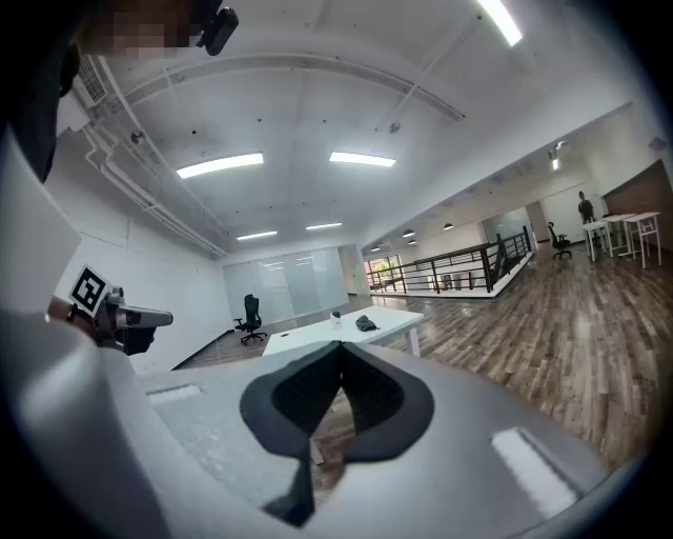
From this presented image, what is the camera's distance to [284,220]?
16.174ft

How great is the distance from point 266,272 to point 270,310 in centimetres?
122.3

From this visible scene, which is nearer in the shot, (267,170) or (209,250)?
(267,170)

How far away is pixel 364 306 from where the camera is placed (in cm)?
451.0

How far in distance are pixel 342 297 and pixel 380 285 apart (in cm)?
144.7

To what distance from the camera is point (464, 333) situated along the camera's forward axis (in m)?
1.514

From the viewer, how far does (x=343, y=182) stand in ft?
12.634

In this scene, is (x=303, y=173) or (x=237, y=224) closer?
(x=303, y=173)

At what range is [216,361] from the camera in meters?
2.136

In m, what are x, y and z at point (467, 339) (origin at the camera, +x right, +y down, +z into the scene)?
(1.369, 0.799, 1.370)

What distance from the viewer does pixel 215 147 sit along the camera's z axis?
70.94 inches

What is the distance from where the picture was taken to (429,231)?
5.209 meters

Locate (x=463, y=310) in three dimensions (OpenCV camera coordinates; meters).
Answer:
(1.980, 0.715, 2.169)

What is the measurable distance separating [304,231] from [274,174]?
8.614 ft

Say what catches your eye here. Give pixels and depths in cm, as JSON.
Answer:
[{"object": "cloth", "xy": [365, 323], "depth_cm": 83.1}]

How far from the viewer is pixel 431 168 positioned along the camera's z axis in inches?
104.05

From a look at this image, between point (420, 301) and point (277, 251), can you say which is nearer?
point (420, 301)

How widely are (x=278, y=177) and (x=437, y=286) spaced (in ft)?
14.447
